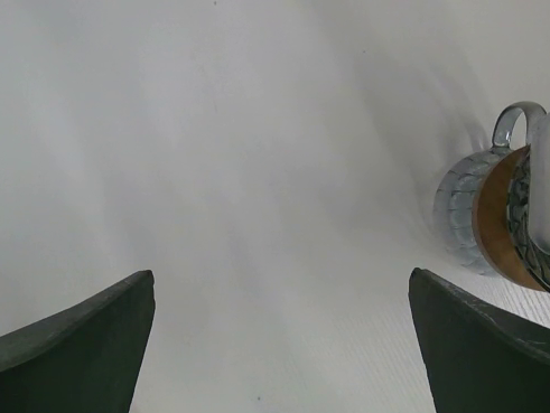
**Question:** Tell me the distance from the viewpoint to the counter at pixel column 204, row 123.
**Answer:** approx. 0.418 meters

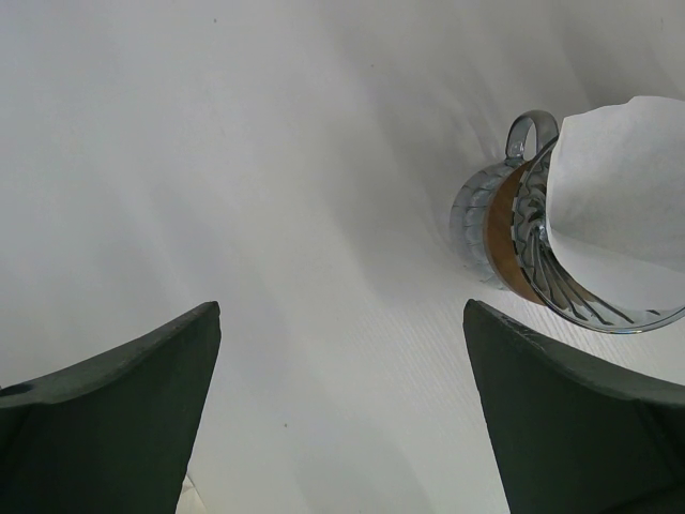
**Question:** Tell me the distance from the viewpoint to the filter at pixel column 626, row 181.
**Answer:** approx. 0.226 meters

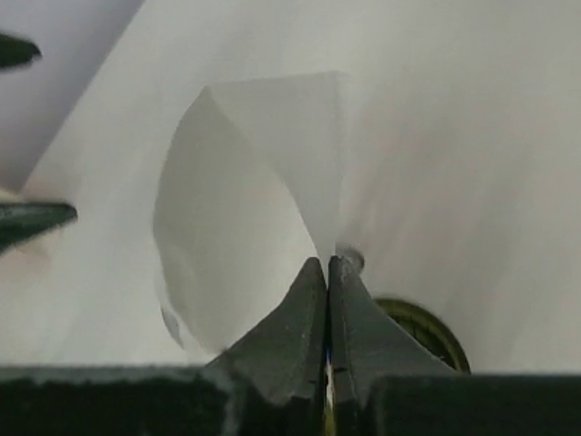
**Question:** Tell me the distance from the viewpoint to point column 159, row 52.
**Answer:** approx. 0.807 meters

